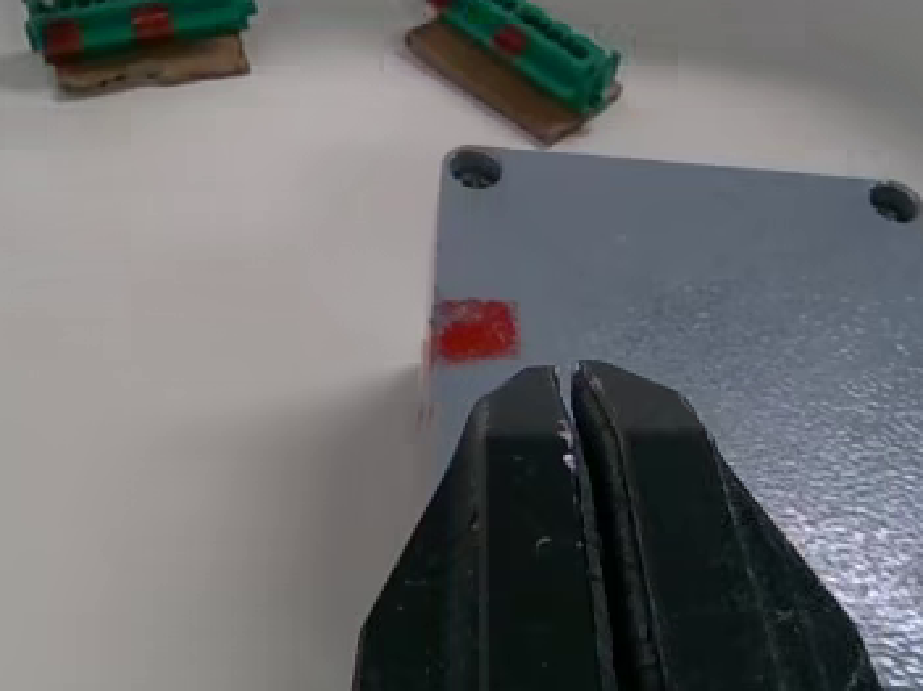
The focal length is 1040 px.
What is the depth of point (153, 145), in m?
0.20
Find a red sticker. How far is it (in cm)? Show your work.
Pixel: (472, 329)
Edges: (435, 331), (516, 331)
Size in the image = 516 - 435 = 81 px
Physical size ≈ 1.0 cm
Distance = focal length · physical size / size in the image = 1040 · 1.0 / 81 = 12.8 cm
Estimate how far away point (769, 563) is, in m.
0.07
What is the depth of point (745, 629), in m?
0.06
